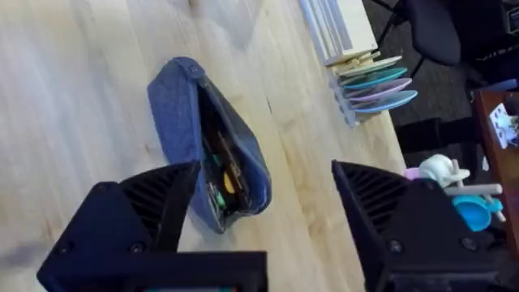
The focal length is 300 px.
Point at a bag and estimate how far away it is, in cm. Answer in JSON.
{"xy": [184, 101], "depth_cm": 34.5}
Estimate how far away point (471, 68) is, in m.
2.993
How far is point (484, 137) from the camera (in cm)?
125.5
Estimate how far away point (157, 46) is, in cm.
42.4
